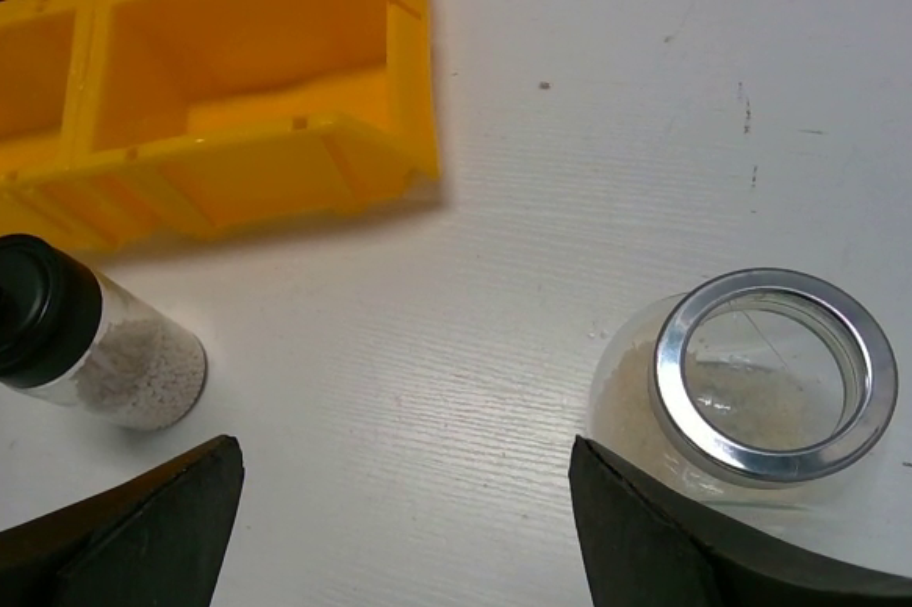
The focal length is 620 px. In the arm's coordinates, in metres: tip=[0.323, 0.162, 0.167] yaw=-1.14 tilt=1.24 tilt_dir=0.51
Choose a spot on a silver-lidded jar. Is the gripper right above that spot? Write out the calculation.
Silver-lidded jar: at (748, 387)
Spot straight below the gripper: (485, 526)
Error right in the image ≈ 0.121 m
Error up in the image ≈ 0.058 m
Image right, in the arm's axes = (cos(yaw), sin(yaw)) = (cos(-1.14), sin(-1.14)) = (0.418, -0.909)
Image up, in the arm's axes = (-sin(yaw), cos(yaw)) = (0.909, 0.418)
Move = error right × image right + error up × image up = 0.121 × (0.418, -0.909) + 0.058 × (0.909, 0.418) = (0.103, -0.086) m
Goal = tip + move = (0.323, 0.162) + (0.103, -0.086) = (0.426, 0.076) m
Length of the move = √(0.103² + (-0.086)²) = 0.134 m
Lined up (within 0.02 m)? 0.134 ≥ 0.02, so no
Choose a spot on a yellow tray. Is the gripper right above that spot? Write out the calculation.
Yellow tray: at (97, 124)
Spot straight below the gripper: (485, 526)
Error right in the image ≈ -0.186 m
Error up in the image ≈ 0.197 m
Image right, in the arm's axes = (cos(yaw), sin(yaw)) = (cos(-1.14), sin(-1.14)) = (0.418, -0.909)
Image up, in the arm's axes = (-sin(yaw), cos(yaw)) = (0.909, 0.418)
Move = error right × image right + error up × image up = -0.186 × (0.418, -0.909) + 0.197 × (0.909, 0.418) = (0.101, 0.251) m
Goal = tip + move = (0.323, 0.162) + (0.101, 0.251) = (0.424, 0.413) m
Length of the move = √(0.101² + 0.251²) = 0.271 m
Lined up (within 0.02 m)? 0.271 ≥ 0.02, so no
